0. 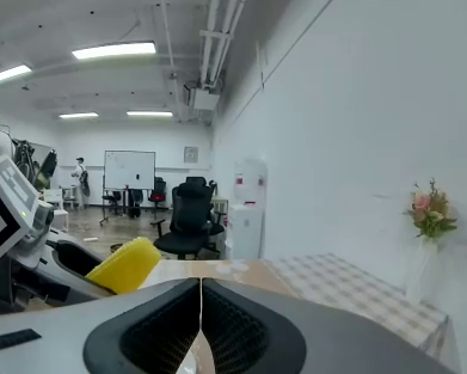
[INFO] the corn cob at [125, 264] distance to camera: 0.6 feet.
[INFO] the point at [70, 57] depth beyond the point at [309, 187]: 3.5 feet.
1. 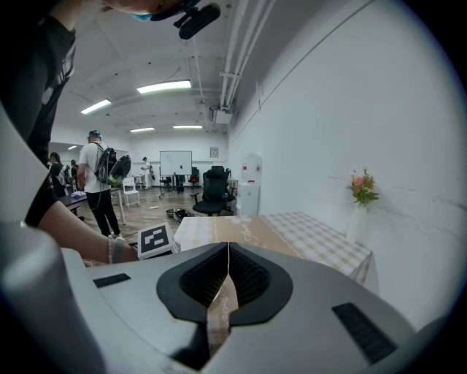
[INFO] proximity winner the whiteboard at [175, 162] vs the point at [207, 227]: The point at [207, 227].
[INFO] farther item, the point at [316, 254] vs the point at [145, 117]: The point at [145, 117].
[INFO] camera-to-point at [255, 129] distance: 6.0 feet.
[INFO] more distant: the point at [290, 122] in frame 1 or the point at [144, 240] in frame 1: The point at [290, 122] in frame 1.
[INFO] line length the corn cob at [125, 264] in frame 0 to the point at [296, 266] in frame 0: 2.3 feet.
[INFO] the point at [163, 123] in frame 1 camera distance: 12.3 feet.
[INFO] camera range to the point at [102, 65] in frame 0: 8.2 feet.
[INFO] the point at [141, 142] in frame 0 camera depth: 14.4 feet.
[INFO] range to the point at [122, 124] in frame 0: 13.9 feet.
